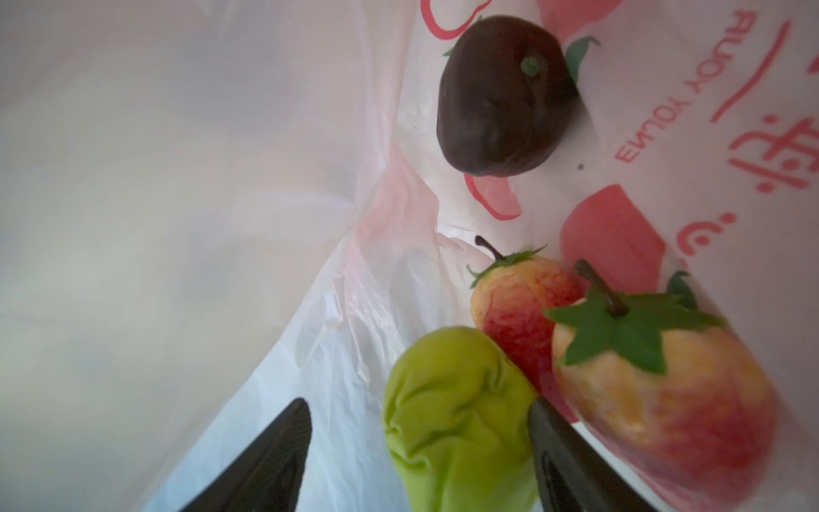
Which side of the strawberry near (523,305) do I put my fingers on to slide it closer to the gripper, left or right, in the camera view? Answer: right
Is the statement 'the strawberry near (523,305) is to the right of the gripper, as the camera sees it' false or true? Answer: true
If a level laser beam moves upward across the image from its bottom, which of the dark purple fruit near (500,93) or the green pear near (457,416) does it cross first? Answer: the green pear
